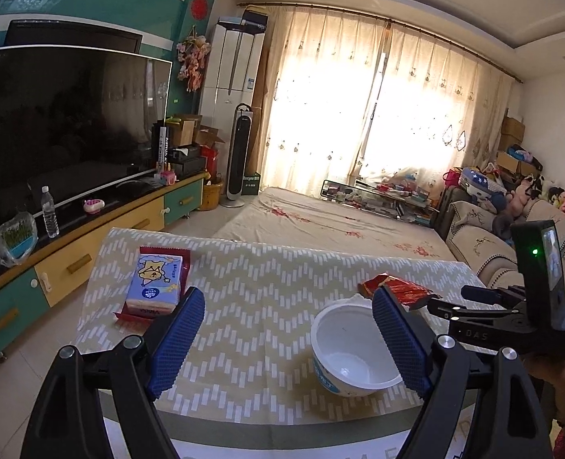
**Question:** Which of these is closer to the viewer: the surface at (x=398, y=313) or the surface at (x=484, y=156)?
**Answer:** The surface at (x=398, y=313), it seems.

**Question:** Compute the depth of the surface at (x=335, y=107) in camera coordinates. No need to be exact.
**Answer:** About 2.4 meters.

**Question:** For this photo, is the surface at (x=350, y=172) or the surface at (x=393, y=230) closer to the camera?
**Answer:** That's the surface at (x=393, y=230).

